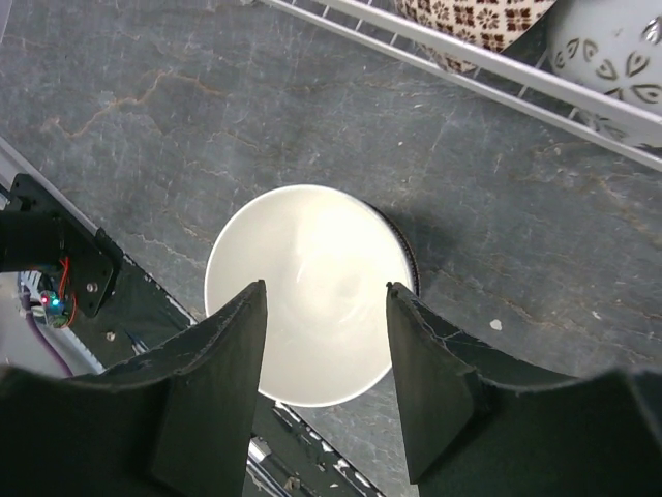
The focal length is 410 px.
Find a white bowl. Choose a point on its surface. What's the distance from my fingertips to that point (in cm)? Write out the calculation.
Where the fingertips would meet: at (325, 295), depth ≈ 14.9 cm
White bowl: at (325, 254), depth ≈ 26.7 cm
Ahead = object depth − fingertip depth = 26.7 − 14.9 = 11.8 cm
Right of the fingertips ≈ -0.2 cm
Down from the fingertips ≈ -1.4 cm
Straight-line distance = √(ahead² + right² + down²) = √(11.8² + (-0.2)² + (-1.4)²) = 11.9 cm
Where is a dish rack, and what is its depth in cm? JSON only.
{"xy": [515, 80], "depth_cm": 15.7}
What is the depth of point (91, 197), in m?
0.421
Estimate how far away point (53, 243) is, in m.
0.406
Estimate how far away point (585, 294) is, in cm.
23.3
